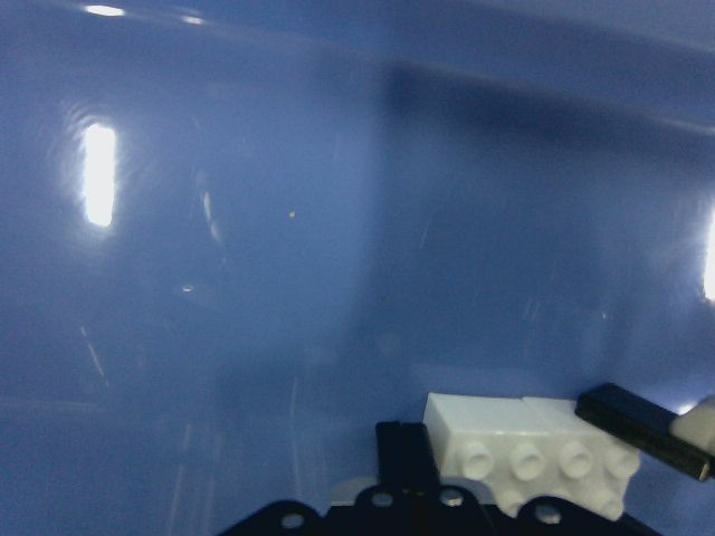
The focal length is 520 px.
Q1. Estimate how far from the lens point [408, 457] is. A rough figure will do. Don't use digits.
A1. Thirteen centimetres

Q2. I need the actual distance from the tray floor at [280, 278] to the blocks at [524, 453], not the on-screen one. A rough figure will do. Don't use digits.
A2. Eight centimetres

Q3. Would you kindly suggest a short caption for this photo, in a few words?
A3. Toy brick beside a robot gripper

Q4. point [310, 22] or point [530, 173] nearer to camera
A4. Point [310, 22]

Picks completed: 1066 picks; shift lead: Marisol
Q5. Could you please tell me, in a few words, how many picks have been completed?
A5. 1066 picks

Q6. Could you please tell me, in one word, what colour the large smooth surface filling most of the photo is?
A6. Blue

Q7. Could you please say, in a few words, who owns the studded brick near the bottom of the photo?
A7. Sorry, the photo can't show that.

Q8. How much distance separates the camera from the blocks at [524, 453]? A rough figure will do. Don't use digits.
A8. Fourteen centimetres

